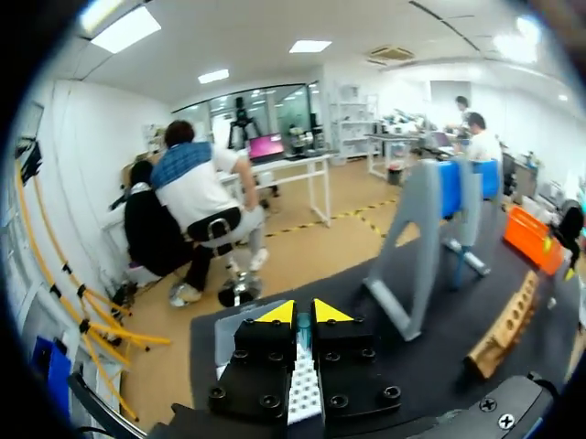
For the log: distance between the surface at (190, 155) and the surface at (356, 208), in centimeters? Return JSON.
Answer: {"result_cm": 190.5}
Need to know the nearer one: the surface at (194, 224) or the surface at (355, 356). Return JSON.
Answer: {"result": "surface at (355, 356)"}
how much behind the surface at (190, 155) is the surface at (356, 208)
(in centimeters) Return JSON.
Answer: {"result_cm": 145.9}
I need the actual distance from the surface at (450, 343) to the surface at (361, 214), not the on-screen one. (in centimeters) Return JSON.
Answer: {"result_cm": 202.0}
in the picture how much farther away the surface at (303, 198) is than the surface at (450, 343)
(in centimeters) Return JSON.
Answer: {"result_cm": 250.2}
